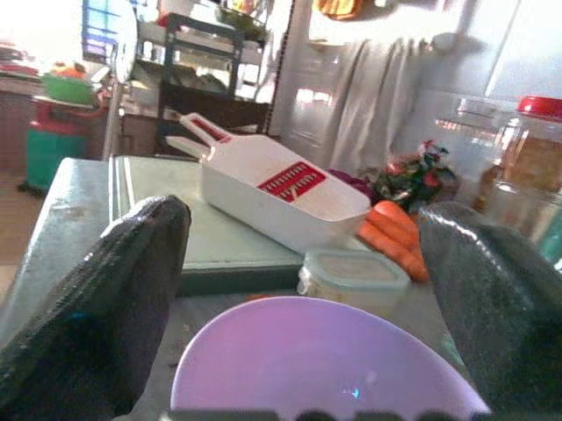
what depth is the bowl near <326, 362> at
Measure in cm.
20.4
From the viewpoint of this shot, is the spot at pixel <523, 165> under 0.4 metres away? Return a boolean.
False
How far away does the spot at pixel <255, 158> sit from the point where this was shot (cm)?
46.4
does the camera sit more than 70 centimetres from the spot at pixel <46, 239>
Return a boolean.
False
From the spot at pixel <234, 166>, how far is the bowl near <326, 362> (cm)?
29.6
